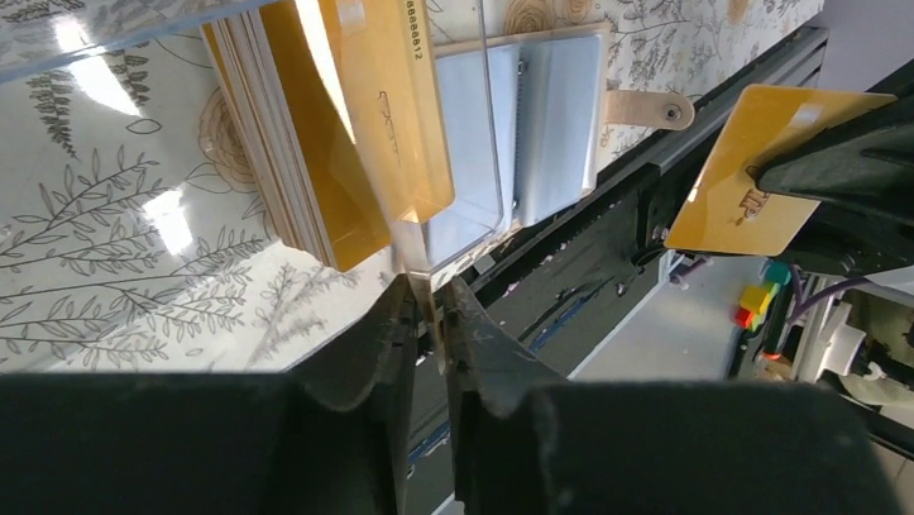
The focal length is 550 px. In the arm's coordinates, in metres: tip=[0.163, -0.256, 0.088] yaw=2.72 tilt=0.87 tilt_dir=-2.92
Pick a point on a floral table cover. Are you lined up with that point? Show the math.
Floral table cover: at (92, 258)
Where the gripper would land if lowered straight down: (354, 245)
Offset right in the image ≈ -0.064 m
Offset up in the image ≈ 0.000 m
Image right, in the arm's axes = (cos(yaw), sin(yaw)) = (cos(2.72), sin(2.72)) = (-0.912, 0.409)
Image up, in the arm's axes = (-sin(yaw), cos(yaw)) = (-0.409, -0.912)
Move = offset right × image right + offset up × image up = -0.064 × (-0.912, 0.409) + 0.000 × (-0.409, -0.912) = (0.058, -0.026) m
Goal = tip + move = (0.163, -0.256) + (0.058, -0.026) = (0.221, -0.282) m
Distance to move = √(0.058² + (-0.026)²) = 0.064 m
Lined up (within 0.02 m)? 0.064 ≥ 0.02, so no
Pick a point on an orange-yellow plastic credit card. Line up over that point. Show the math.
Orange-yellow plastic credit card: at (733, 220)
Where the gripper would land if lowered straight down: (354, 245)
Offset right in the image ≈ 0.148 m
Offset up in the image ≈ -0.016 m (as if seen from straight overhead; perspective puts the point's pixel above the landing spot)
Image right, in the arm's axes = (cos(yaw), sin(yaw)) = (cos(2.72), sin(2.72)) = (-0.912, 0.409)
Image up, in the arm's axes = (-sin(yaw), cos(yaw)) = (-0.409, -0.912)
Move = offset right × image right + offset up × image up = 0.148 × (-0.912, 0.409) + (-0.016) × (-0.409, -0.912) = (-0.128, 0.075) m
Goal = tip + move = (0.163, -0.256) + (-0.128, 0.075) = (0.035, -0.181) m
Distance to move = √((-0.128)² + 0.075²) = 0.148 m
Lined up already (within 0.02 m)? 0.148 ≥ 0.02, so no
